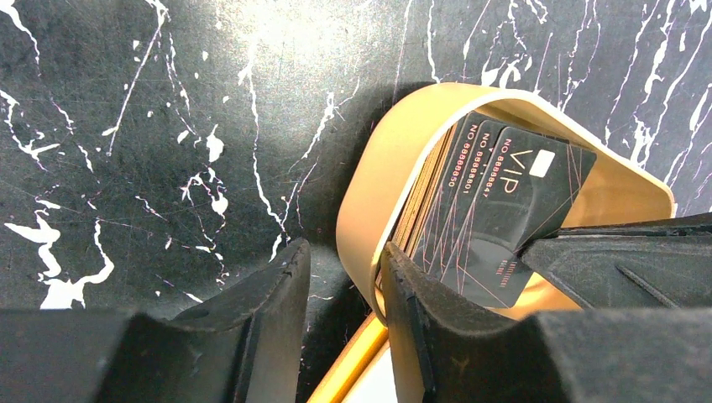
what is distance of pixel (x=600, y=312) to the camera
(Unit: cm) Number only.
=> 3.4
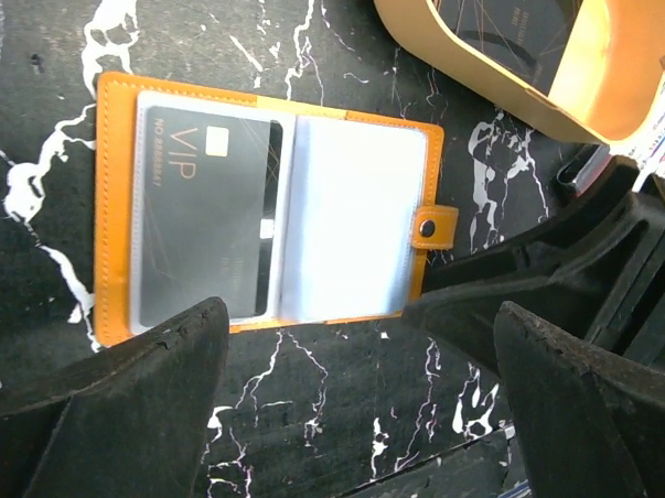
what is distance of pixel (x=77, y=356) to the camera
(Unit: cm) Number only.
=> 19.5
